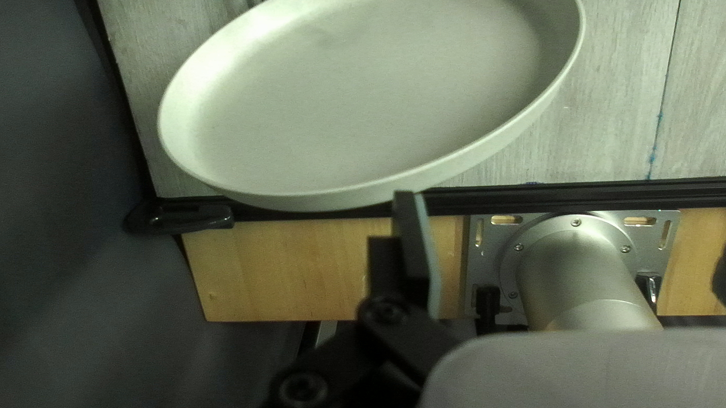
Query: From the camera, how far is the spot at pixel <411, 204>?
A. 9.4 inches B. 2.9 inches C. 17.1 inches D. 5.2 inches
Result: D
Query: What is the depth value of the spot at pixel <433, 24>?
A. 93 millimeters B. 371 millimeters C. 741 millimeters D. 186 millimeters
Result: B
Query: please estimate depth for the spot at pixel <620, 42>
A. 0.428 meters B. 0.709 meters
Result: A
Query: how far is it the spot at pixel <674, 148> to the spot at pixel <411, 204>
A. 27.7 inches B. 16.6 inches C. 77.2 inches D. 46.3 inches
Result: B
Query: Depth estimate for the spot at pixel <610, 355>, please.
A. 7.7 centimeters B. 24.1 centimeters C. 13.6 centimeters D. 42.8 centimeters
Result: A
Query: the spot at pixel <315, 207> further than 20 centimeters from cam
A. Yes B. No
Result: A
